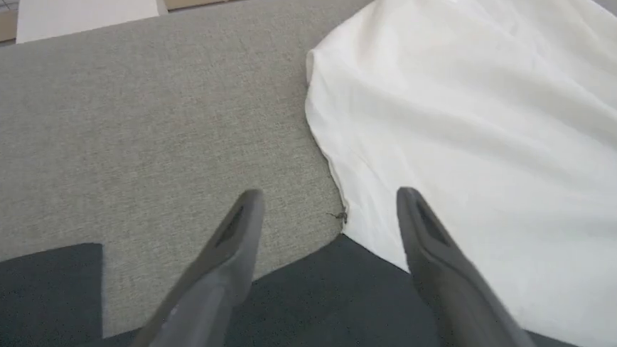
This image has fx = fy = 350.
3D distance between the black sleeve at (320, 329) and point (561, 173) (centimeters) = 17.4
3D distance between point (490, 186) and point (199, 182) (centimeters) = 17.3
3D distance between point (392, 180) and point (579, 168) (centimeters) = 12.3
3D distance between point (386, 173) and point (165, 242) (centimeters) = 13.0
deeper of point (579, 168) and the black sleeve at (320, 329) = point (579, 168)
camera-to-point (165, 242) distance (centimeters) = 18.8
